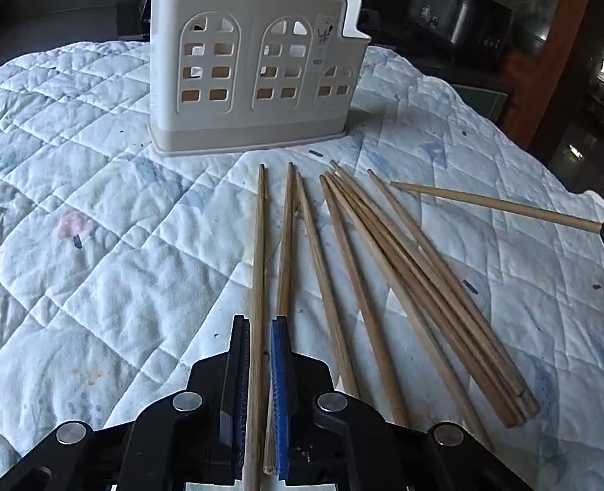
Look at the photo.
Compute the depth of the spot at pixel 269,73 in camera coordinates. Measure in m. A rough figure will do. ~0.28 meters
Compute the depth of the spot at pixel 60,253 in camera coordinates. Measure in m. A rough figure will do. ~0.20 meters
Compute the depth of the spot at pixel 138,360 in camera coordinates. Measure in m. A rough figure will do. ~0.17 meters
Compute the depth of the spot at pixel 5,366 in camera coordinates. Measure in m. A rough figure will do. ~0.14 meters
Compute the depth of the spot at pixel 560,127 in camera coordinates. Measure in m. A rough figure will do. ~1.04 meters
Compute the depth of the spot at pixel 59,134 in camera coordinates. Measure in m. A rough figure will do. ~0.29 meters
